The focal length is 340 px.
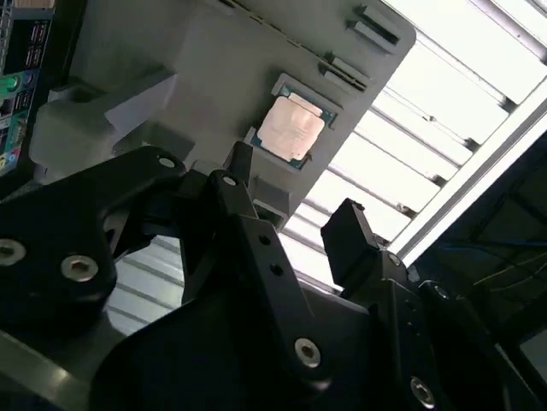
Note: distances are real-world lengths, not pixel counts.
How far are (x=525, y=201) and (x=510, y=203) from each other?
1.91 inches

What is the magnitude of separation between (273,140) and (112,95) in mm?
127

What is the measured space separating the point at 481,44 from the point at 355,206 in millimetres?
204

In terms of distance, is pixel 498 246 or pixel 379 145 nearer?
pixel 379 145

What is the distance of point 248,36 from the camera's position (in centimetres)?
24.7

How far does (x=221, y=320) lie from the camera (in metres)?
0.07

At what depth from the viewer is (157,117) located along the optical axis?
0.28 meters

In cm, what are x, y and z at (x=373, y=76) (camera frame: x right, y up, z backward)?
(7.8, 9.7, -25.8)

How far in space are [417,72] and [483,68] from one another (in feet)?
0.17

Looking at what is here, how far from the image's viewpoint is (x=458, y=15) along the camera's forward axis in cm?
24.4

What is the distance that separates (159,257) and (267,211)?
0.13m

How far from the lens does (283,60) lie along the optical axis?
25.4 cm

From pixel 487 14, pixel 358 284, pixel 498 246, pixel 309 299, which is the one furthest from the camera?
pixel 498 246

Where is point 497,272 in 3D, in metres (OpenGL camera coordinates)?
(0.910, -0.279, -1.355)

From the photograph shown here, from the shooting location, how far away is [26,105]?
0.838ft

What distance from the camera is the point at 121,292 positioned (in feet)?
1.25

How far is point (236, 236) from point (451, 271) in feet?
4.88

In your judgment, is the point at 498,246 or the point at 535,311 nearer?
the point at 498,246

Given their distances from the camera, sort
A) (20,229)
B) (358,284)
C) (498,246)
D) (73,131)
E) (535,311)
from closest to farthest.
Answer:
(20,229)
(358,284)
(73,131)
(498,246)
(535,311)

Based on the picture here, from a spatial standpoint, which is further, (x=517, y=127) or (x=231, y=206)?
(x=517, y=127)

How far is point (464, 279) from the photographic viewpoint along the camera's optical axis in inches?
54.07

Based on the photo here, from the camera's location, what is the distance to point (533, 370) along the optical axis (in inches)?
43.49

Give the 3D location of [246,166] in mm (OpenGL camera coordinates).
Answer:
(-10, 14, -128)
